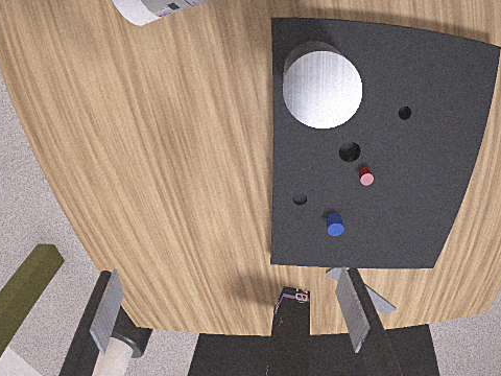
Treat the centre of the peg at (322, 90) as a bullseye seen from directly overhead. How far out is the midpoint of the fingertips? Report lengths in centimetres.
6.5
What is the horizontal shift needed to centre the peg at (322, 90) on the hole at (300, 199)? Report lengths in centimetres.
10.0
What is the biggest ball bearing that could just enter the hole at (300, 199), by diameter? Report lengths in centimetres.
1.1
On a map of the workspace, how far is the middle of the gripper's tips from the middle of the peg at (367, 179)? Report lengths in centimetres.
8.1
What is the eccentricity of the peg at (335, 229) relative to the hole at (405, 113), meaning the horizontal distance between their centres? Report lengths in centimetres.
10.3
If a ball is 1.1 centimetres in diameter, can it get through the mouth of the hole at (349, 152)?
Yep
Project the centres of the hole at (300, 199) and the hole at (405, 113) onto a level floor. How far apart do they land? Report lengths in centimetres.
10.4
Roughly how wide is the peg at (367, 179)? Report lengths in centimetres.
1.0
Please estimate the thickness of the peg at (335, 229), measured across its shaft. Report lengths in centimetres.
1.3
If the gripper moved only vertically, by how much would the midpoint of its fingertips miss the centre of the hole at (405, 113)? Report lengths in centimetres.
10.6
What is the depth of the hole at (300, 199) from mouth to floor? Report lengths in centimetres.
0.4
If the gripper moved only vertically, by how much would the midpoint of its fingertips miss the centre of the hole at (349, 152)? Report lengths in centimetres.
6.5
